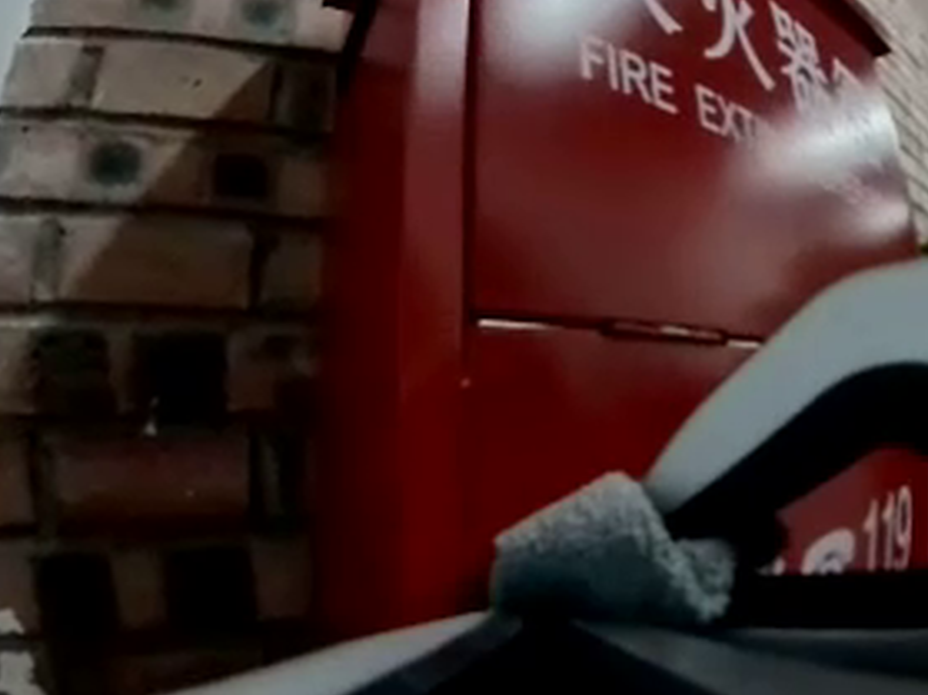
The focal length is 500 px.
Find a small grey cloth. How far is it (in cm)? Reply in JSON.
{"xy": [610, 550], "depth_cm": 8.6}
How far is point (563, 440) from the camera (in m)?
0.124
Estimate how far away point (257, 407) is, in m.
0.267
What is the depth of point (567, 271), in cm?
12.7
